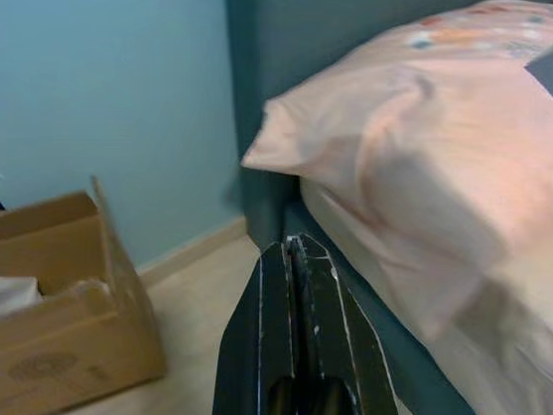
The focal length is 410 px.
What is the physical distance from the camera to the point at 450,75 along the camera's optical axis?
52.9 centimetres

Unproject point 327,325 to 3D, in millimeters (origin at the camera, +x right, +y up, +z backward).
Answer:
(9, -21, -72)

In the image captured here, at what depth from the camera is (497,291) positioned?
489 millimetres

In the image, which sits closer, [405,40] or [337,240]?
[405,40]

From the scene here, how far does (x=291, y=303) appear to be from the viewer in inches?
3.15

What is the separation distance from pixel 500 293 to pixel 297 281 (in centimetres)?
48.5

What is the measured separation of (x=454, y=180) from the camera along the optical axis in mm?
454

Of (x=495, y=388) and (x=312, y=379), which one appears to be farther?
(x=495, y=388)

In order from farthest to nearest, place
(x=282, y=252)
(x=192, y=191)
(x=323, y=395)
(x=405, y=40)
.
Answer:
(x=192, y=191), (x=405, y=40), (x=282, y=252), (x=323, y=395)

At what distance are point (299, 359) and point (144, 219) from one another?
0.795 metres

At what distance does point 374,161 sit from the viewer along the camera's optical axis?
1.685ft

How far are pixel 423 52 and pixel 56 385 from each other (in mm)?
786

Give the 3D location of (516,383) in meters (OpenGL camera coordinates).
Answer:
(0.288, -0.212, -0.497)

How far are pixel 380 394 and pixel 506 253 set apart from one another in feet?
1.416

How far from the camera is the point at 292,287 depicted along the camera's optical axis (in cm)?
8.5

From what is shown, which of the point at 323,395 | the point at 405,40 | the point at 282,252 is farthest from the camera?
the point at 405,40

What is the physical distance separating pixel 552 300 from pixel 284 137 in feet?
1.275

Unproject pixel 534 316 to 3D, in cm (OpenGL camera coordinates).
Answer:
(28.8, -12.1, -46.3)

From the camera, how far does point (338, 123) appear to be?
1.813ft

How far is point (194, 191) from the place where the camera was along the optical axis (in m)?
0.848

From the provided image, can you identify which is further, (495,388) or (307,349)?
(495,388)

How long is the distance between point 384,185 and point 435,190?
0.064m

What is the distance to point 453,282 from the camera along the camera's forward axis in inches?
17.82
